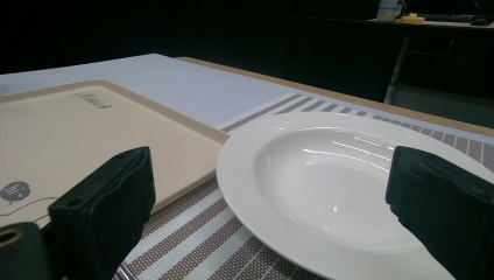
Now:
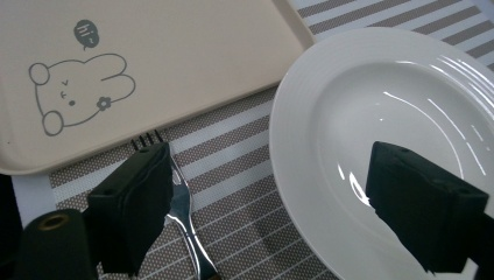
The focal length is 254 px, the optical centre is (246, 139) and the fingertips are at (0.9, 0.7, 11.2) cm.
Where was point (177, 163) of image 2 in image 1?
[132, 273]
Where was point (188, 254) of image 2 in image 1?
out of view
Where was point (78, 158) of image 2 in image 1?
out of view
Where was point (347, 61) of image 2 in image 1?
[265, 137]
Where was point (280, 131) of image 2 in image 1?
[234, 193]
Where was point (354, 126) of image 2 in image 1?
[298, 181]
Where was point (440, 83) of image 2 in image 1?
[343, 133]
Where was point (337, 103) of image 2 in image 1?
[273, 168]
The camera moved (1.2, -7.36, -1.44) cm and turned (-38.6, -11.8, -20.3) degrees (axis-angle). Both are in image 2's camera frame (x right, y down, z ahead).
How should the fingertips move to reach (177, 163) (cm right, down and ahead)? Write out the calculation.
Match in image 1: (132, 273)
Lens distortion: small
With the camera's turn undone = (132, 273) rotated by (38.6, 11.8, 20.3) degrees = (191, 58)
Shift in y = 58 - 163 = -105 px
Pixels from centre = 58 - 139 = -81 px
Depth = (focal length × move down - pixels from centre × move ahead) / shift = (254 × (-7.36) - (-81) × (-1.44)) / (-105) = (-1869.44 - 116.64) / (-105) = -1986.08 / (-105) = 18.9 cm
Right of the camera = (x - centre x) × depth / focal length = (177 - 246) × 18.9 / 254 = -5.1 cm
Down from the camera = (y - centre y) × depth / focal length = (163 - 139) × 18.9 / 254 = 1.8 cm
Offset = (right, down, depth) - fingertips = (-5.1, 1.8, 18.9) - (0.9, 0.7, 11.2) = (-6.0, 1.1, 7.7) cm
Would the fingertips close on that exact spot? no
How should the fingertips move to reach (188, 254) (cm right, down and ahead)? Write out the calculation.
Match in image 1: out of view, so can't triangulate
Estimated depth ≈ 16.9 cm
Right of the camera = (x - centre x) × depth / focal length = (188 - 246) × 16.9 / 254 = -3.9 cm
Down from the camera = (y - centre y) × depth / focal length = (254 - 139) × 16.9 / 254 = 7.7 cm
Offset = (right, down, depth) - fingertips = (-3.9, 7.7, 16.9) - (0.9, 0.7, 11.2) = (-4.8, 7.0, 5.7) cm
Would the fingertips close on that exact spot? no
